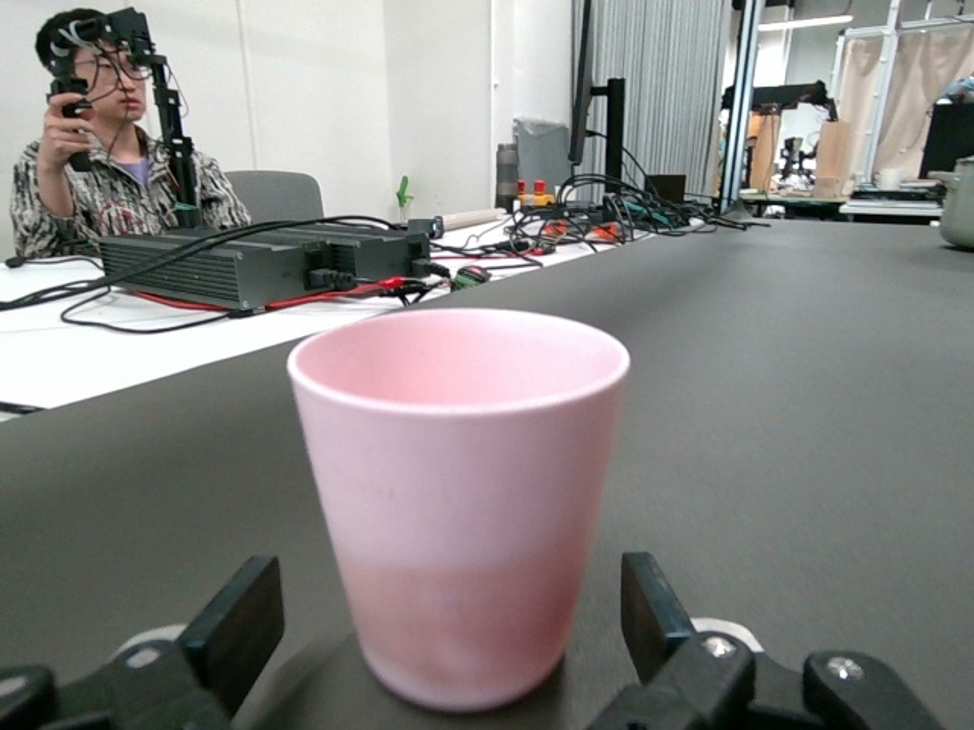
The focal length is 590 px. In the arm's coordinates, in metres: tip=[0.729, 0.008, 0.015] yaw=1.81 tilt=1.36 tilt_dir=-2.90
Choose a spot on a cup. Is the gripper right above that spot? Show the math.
Cup: pixel (458, 426)
Going straight down, the gripper lands at: (456, 623)
Gap right in the image ≈ 0.006 m
Gap up in the image ≈ -0.046 m, ignoring height (the point only appears above the landing spot because of the viewpoint)
Image right, in the arm's axes = (cos(yaw), sin(yaw)) = (cos(1.81), sin(1.81)) = (-0.237, 0.972)
Image up, in the arm's axes = (-sin(yaw), cos(yaw)) = (-0.972, -0.237)
Move = gap right × image right + gap up × image up = 0.006 × (-0.237, 0.972) + (-0.046) × (-0.972, -0.237) = (0.043, 0.017) m
Target = tip + move = (0.729, 0.008) + (0.043, 0.017) = (0.772, 0.025) m
Length of the move = √(0.043² + 0.017²) = 0.046 m
Lined up (within 0.02 m)? 0.046 ≥ 0.02, so no
